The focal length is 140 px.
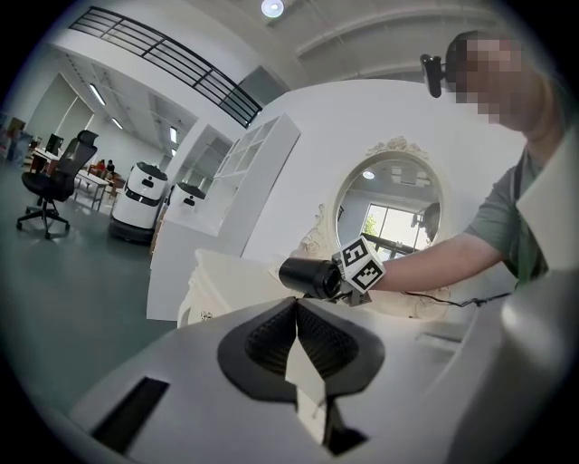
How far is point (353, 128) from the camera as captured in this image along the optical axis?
78.3cm

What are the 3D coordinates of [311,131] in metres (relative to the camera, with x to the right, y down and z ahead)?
(0.179, -0.869, 1.058)

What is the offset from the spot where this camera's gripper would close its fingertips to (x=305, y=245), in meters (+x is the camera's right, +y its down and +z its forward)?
(0.055, 0.018, 0.510)

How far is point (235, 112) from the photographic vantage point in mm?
2455

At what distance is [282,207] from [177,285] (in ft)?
3.01

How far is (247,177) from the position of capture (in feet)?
3.02

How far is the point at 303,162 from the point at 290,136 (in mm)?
349

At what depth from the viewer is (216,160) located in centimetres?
384.0

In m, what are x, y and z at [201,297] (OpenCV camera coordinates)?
(-0.266, 0.201, 0.336)

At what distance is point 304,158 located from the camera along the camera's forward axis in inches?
38.66

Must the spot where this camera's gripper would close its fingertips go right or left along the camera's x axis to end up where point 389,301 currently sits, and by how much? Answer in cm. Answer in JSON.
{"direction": "right", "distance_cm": 31.4}

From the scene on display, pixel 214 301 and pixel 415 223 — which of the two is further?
pixel 415 223

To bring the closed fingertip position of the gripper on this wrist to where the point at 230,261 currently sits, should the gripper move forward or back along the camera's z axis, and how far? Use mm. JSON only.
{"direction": "forward", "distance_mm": 429}

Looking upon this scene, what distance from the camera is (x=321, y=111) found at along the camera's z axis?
1.10 m

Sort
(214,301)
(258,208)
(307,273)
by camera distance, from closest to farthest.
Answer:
(307,273) < (214,301) < (258,208)

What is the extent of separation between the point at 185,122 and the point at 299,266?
431.1 cm

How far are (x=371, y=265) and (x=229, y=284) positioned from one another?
363 millimetres

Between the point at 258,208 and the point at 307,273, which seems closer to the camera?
the point at 307,273

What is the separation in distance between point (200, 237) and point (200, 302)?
588 millimetres

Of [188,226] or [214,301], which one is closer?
[214,301]

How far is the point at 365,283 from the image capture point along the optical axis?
9.12 inches

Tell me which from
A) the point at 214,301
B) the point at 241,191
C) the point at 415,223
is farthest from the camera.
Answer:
the point at 241,191

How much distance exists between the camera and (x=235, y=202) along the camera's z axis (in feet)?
2.99

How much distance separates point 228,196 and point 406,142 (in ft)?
5.35

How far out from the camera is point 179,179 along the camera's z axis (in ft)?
17.01

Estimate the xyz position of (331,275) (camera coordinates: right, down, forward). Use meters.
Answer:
(0.074, 0.085, 0.239)

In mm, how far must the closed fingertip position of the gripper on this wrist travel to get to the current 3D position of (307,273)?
139
